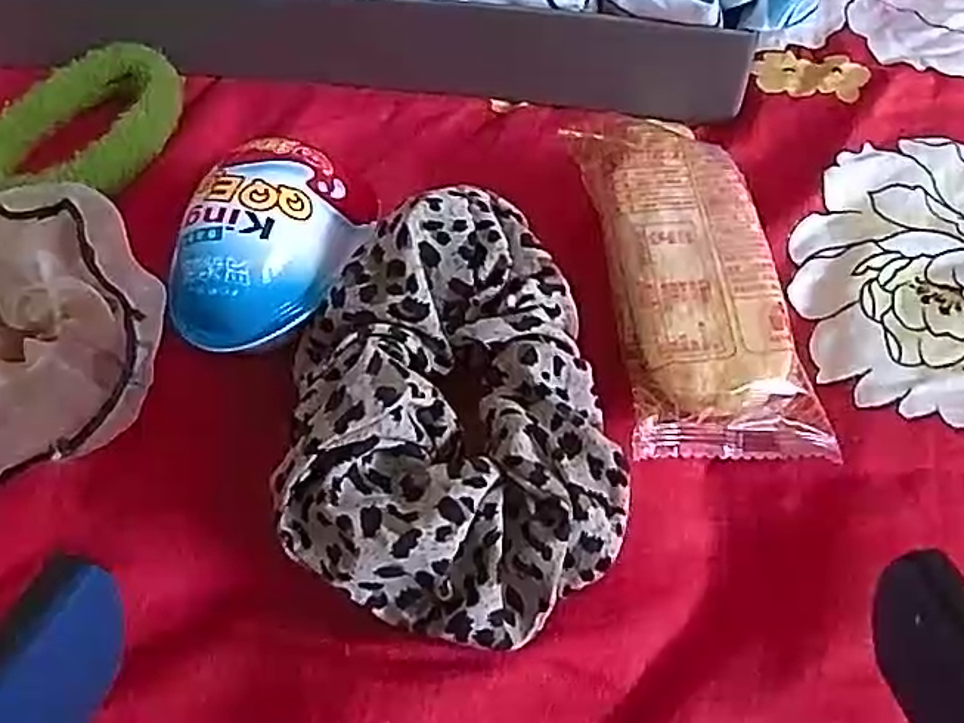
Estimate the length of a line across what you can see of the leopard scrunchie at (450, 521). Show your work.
Actual size ~ 6.6 cm
Edges: (297, 389), (609, 438)
Size in the image = sqrt((609 - 297)**2 + (438 - 389)**2) = 316 px
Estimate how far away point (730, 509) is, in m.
0.207
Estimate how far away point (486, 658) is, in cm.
17.4
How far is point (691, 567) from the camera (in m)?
0.199
